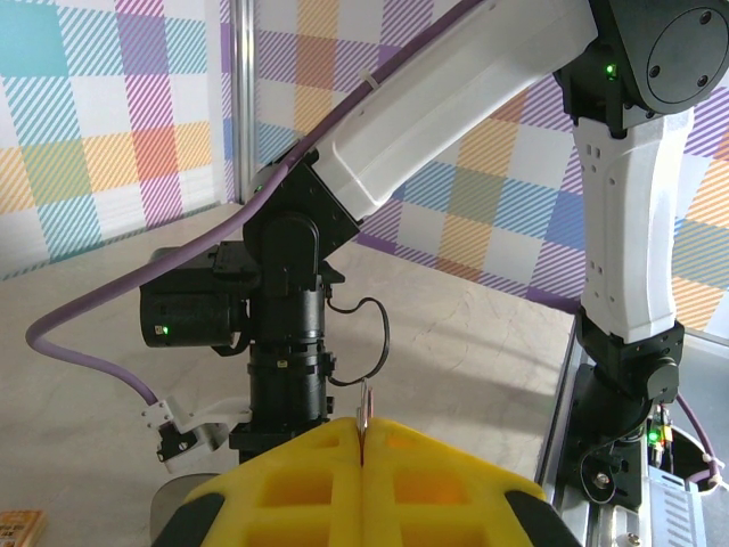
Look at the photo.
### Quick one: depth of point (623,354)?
About 39.2 centimetres from the camera.

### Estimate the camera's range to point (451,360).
About 56.1 centimetres from the camera.

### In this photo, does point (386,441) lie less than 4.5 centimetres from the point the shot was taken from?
No

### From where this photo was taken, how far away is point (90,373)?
About 47.6 centimetres.

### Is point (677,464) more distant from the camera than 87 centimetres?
No

